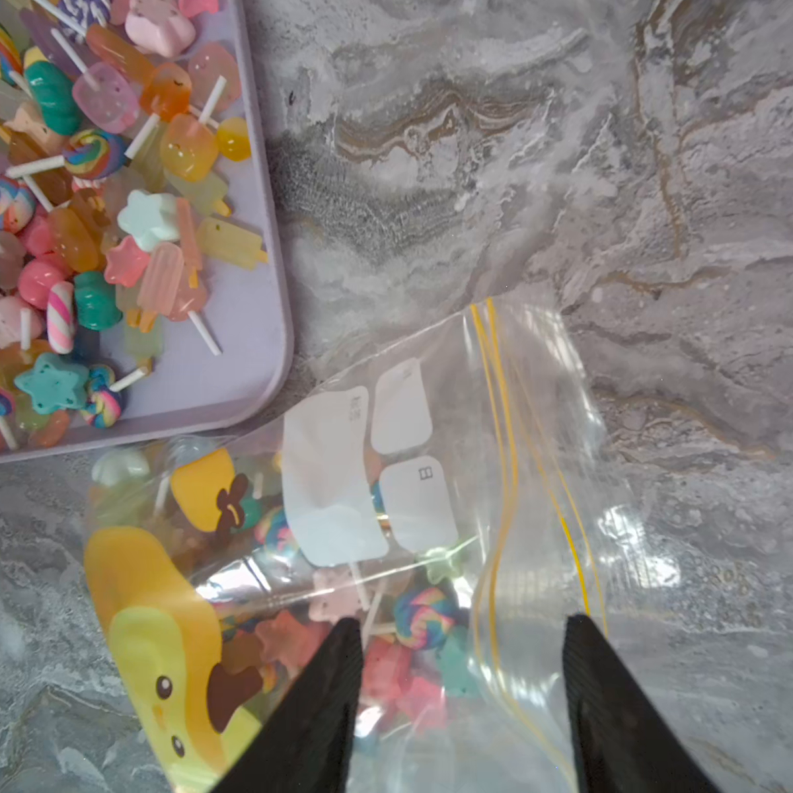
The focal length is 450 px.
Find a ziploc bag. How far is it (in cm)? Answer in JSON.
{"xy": [238, 579], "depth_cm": 15.2}
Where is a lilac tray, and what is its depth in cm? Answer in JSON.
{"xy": [202, 392], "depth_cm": 19.7}
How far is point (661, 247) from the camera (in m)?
0.166
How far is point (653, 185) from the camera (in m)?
0.165
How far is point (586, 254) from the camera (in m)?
0.170
